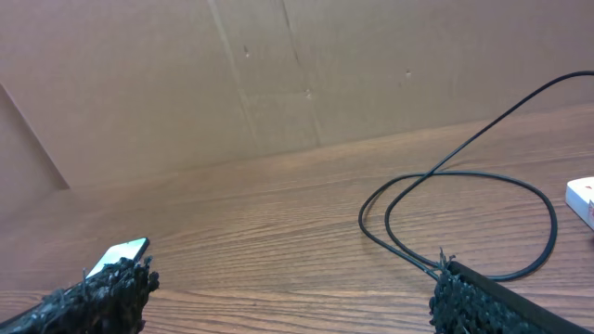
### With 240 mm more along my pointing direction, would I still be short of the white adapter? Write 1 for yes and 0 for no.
0

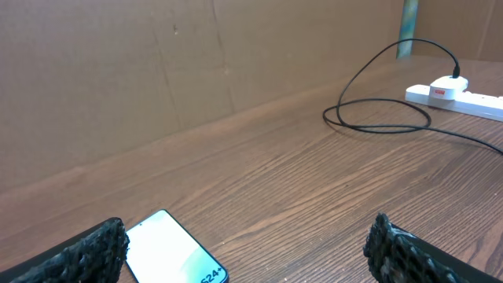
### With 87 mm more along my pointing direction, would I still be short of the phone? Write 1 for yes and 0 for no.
1

